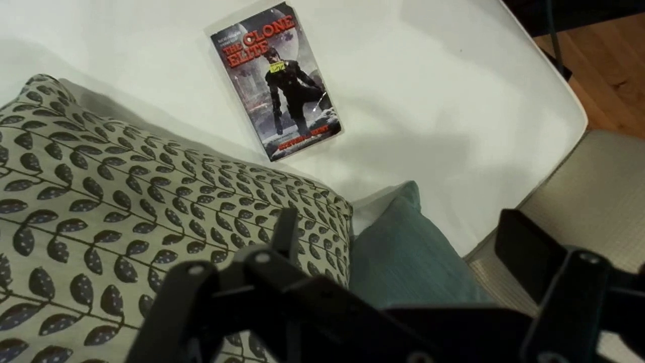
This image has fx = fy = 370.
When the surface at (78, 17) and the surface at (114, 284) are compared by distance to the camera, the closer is the surface at (114, 284).
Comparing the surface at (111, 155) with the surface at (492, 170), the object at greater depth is the surface at (492, 170).
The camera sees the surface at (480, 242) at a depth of 62 centimetres.
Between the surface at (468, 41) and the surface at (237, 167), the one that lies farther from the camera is the surface at (468, 41).
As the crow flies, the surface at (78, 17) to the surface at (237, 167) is 26 centimetres.
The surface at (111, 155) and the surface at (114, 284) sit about 13 centimetres from each other.
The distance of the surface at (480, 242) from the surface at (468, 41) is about 32 centimetres.
